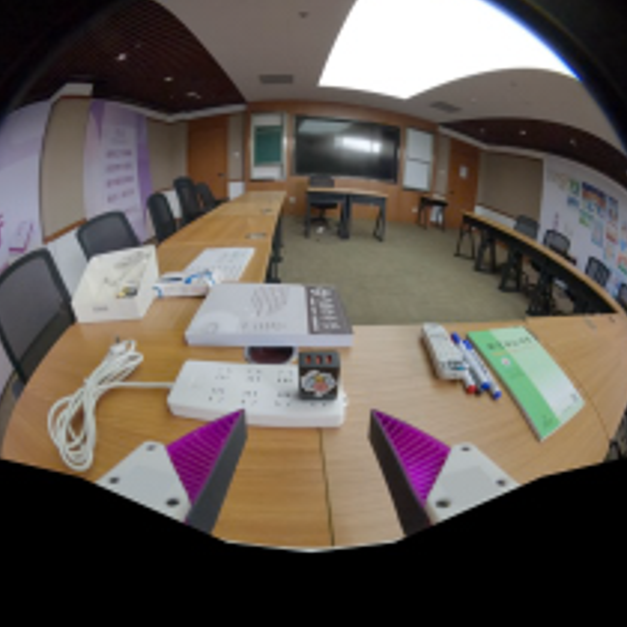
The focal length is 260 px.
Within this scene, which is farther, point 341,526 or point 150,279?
point 150,279

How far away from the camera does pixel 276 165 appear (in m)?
4.803

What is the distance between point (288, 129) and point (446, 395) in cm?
565.8

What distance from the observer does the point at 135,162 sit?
2941 millimetres

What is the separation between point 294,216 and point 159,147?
330.5 centimetres

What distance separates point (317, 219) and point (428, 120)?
3764mm

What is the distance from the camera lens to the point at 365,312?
2019 mm

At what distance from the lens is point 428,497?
6.6cm

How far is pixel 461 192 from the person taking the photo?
17.829 ft

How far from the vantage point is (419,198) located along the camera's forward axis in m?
5.396

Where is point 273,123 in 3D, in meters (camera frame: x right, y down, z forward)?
(-0.821, -3.927, 4.298)

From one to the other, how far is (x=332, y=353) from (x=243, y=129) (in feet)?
19.196

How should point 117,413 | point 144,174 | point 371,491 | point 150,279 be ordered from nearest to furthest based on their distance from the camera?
point 371,491
point 117,413
point 150,279
point 144,174

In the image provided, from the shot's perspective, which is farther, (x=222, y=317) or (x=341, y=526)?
(x=222, y=317)

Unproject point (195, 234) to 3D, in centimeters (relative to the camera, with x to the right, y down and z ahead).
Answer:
(-54.5, -36.8, 108.5)

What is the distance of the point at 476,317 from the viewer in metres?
2.038

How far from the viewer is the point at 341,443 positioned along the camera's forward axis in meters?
0.275

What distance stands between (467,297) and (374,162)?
3.998 meters

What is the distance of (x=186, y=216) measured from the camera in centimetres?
212.6

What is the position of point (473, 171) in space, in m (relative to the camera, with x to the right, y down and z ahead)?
(4.220, -3.744, 5.123)

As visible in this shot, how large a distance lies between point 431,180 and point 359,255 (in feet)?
12.694

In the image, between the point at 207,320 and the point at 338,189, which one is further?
the point at 338,189

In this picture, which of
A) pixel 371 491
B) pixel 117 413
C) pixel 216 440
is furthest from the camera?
pixel 117 413
